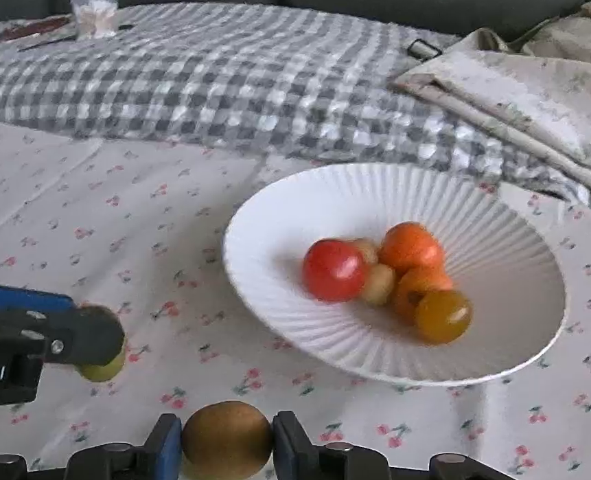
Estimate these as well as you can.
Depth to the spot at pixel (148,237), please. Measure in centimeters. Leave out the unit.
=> 37.7
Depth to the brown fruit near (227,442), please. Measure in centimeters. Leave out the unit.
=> 12.4
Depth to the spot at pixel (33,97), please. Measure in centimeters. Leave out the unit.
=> 55.7
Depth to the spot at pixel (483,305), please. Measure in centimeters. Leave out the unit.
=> 30.6
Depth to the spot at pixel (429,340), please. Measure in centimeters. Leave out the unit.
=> 27.2
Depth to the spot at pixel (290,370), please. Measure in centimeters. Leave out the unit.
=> 27.7
